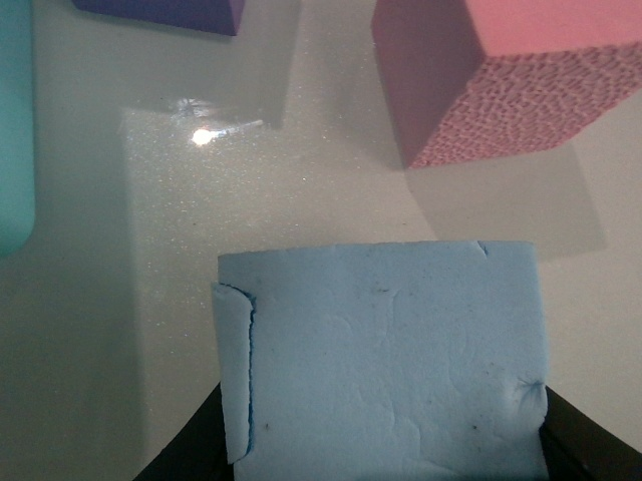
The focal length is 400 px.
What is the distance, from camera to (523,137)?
0.135 meters

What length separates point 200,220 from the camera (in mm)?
138

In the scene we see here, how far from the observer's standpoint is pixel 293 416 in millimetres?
63

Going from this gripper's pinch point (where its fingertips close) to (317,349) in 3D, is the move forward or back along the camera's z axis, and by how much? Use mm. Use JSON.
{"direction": "back", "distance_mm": 36}

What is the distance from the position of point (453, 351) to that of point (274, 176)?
96 millimetres

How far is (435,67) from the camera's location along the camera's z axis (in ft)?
0.361

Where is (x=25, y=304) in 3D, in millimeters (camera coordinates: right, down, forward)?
(-94, 18, 126)

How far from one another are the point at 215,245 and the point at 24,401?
0.240 ft

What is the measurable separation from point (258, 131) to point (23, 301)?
0.314 ft

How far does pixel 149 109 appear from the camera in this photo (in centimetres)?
14.6

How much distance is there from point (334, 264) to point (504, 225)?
0.340 ft

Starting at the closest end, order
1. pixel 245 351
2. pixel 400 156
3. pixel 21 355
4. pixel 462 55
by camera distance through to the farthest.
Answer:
1. pixel 245 351
2. pixel 462 55
3. pixel 21 355
4. pixel 400 156

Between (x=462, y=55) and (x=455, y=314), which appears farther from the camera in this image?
(x=462, y=55)

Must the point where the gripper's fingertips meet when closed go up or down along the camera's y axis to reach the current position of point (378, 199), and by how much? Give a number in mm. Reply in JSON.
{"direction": "up", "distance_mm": 38}

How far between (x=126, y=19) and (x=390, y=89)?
0.347 feet

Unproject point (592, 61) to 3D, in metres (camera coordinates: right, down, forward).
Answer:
(0.065, -0.044, 0.094)

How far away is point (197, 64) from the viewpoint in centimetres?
15.3

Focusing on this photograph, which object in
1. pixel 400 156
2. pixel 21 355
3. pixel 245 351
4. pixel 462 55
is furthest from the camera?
pixel 400 156

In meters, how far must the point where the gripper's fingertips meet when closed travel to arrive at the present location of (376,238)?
0.049

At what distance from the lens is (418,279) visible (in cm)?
7.0

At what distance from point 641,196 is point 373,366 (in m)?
0.155

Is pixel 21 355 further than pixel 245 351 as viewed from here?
Yes

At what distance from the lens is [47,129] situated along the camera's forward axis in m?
0.140

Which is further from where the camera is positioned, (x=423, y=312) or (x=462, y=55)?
(x=462, y=55)

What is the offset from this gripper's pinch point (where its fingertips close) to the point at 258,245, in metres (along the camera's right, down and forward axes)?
(-0.030, -0.022, 0.036)

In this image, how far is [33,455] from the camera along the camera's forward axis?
116 millimetres

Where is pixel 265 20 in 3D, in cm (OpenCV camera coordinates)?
(-2.2, -9.1, 16.1)
